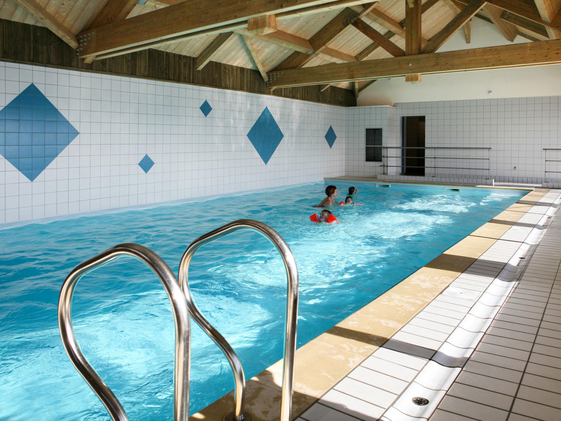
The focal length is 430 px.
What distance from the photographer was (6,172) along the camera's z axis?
5.84 metres

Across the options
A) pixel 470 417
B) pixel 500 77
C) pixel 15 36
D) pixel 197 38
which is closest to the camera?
pixel 470 417

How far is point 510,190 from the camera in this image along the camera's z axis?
9961 millimetres

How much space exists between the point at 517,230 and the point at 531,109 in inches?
299

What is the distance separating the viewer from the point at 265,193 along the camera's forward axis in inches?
400

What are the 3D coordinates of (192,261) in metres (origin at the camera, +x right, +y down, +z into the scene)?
(-1.02, 0.59, 4.98)

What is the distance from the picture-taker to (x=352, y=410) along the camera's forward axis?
65.4 inches

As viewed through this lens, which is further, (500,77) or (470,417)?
(500,77)

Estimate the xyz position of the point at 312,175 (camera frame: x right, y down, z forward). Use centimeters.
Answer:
(90, -100, 1230)

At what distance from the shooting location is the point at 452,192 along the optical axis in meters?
10.7

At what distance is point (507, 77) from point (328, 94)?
4.78m

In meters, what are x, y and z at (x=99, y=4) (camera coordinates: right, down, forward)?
(-2.57, -2.92, 6.12)

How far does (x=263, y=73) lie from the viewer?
32.1 feet

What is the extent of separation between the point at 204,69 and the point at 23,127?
3.75 metres

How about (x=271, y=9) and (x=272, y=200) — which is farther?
(x=272, y=200)

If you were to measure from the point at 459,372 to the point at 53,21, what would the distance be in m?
6.50

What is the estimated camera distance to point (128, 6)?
6203mm

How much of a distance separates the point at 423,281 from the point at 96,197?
5.53 m

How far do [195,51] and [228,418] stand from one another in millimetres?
7858

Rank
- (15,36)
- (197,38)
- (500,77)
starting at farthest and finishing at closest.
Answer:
(500,77) → (197,38) → (15,36)

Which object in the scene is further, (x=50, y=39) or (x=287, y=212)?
(x=287, y=212)

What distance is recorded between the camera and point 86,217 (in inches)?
268

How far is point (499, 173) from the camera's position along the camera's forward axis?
1185 cm
